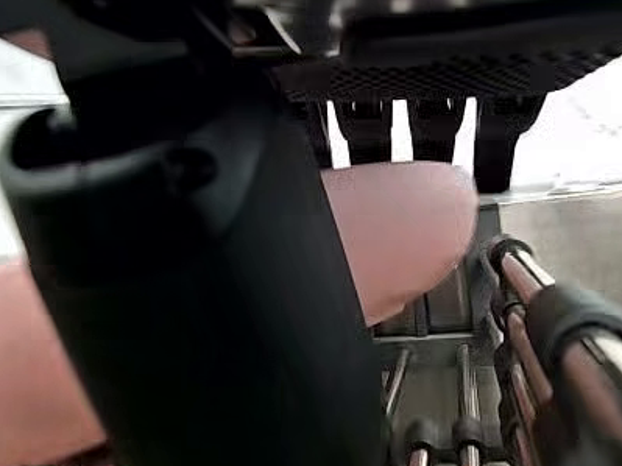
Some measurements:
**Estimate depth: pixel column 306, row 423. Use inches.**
2.5

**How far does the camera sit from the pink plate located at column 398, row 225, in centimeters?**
10.6

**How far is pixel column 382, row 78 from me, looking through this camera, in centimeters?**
7.5

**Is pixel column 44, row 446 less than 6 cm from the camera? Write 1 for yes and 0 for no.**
0

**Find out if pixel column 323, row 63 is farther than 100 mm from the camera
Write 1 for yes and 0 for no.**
0

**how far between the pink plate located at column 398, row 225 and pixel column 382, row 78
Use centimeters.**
4.0

